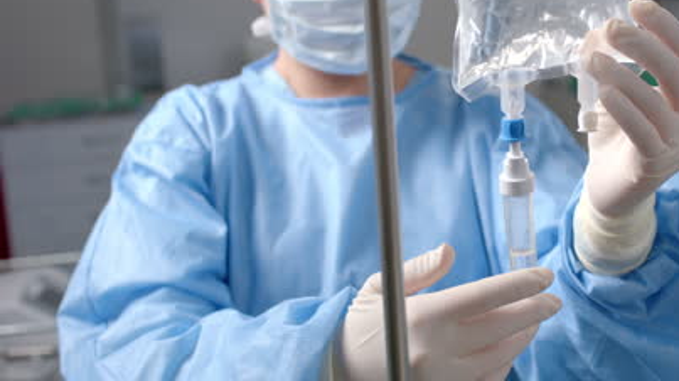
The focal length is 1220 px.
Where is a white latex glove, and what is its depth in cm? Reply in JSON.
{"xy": [636, 132], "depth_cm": 82.4}
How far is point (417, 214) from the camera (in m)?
1.083
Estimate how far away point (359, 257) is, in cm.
107.6
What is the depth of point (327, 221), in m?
1.095
